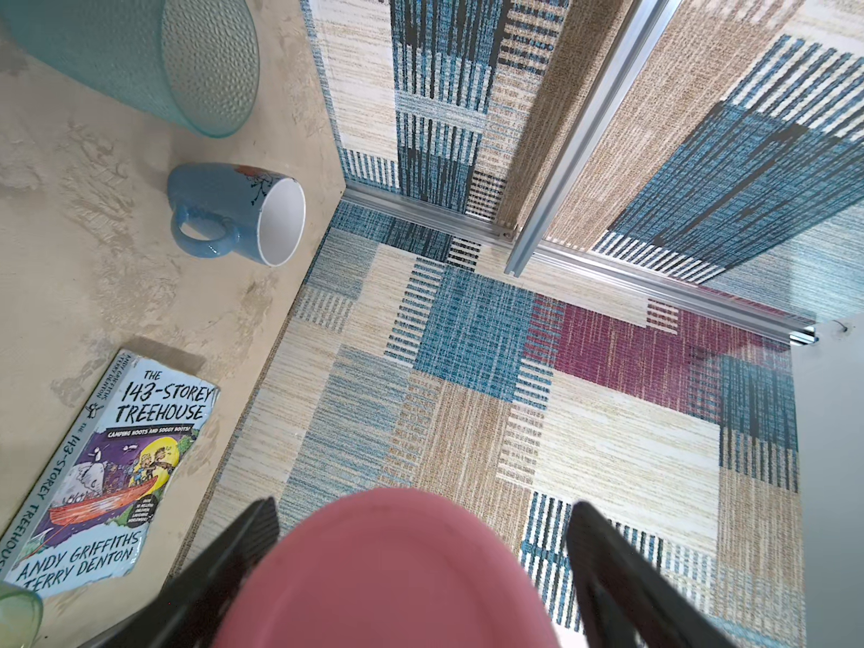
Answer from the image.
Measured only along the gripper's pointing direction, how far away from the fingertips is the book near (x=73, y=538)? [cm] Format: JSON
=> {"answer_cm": 13.7}
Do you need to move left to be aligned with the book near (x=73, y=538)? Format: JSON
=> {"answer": true}
